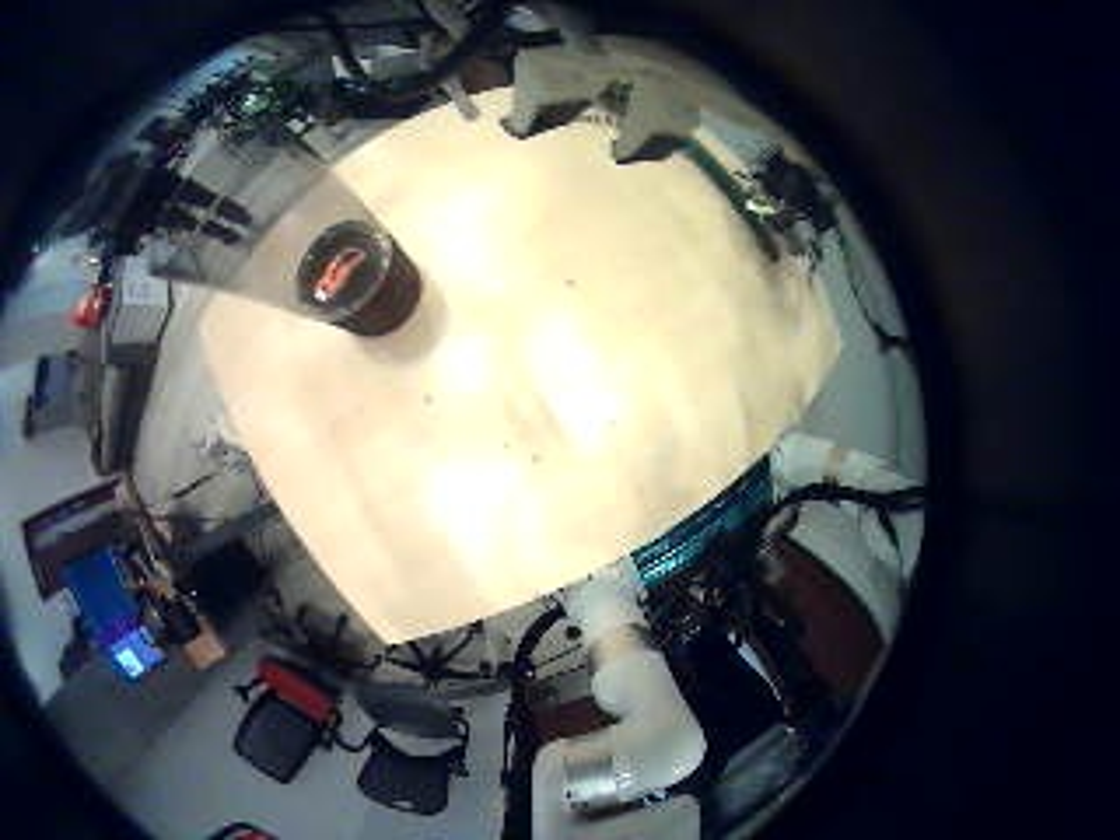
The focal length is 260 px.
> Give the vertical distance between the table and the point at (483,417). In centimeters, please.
Approximately 0.0 centimetres.
